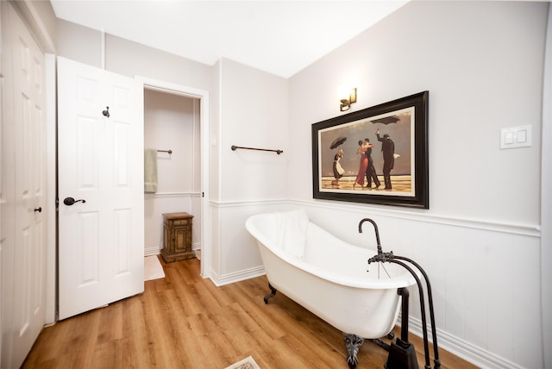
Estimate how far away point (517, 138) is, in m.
1.25
